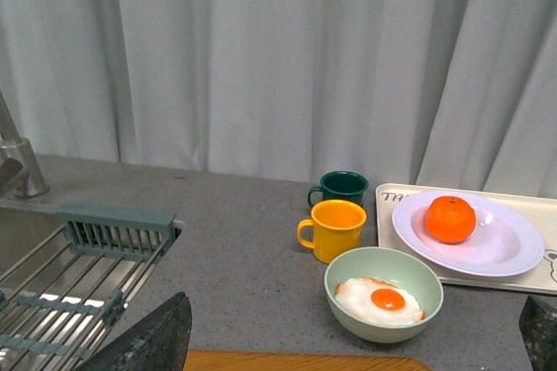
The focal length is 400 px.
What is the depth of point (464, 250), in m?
0.596
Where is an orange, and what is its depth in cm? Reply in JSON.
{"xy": [449, 219], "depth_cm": 57.6}
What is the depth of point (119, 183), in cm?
72.9
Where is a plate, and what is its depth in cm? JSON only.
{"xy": [505, 246], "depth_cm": 60.8}
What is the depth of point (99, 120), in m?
0.752
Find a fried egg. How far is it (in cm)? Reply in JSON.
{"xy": [379, 303], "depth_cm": 45.9}
